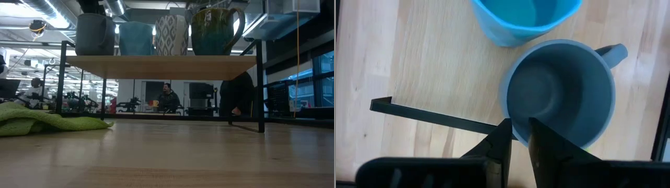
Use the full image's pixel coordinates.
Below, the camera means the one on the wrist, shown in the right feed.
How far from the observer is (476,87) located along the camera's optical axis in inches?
8.10

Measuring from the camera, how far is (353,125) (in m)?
0.33

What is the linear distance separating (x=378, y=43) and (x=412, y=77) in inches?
7.94

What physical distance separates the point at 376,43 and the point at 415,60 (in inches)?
7.85

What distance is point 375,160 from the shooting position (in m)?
0.04

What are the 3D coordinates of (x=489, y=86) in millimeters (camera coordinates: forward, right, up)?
(208, -19, 11)

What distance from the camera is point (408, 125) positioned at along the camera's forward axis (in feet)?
1.11

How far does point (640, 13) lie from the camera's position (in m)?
0.38

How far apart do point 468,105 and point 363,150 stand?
0.28 metres

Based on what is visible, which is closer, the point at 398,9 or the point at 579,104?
the point at 579,104

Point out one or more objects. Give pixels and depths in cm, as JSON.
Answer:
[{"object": "grey-blue mug", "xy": [560, 94], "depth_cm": 19.1}]

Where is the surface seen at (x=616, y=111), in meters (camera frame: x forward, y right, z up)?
(0.387, 0.258, -0.036)

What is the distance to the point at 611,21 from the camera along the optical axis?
1.213ft

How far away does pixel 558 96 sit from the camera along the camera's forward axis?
19.3 centimetres

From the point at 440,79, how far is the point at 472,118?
60mm

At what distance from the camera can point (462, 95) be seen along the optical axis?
8.05 inches

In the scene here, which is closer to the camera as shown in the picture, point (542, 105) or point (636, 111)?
point (542, 105)

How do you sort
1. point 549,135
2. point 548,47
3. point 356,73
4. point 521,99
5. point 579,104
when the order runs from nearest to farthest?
1. point 549,135
2. point 548,47
3. point 579,104
4. point 521,99
5. point 356,73
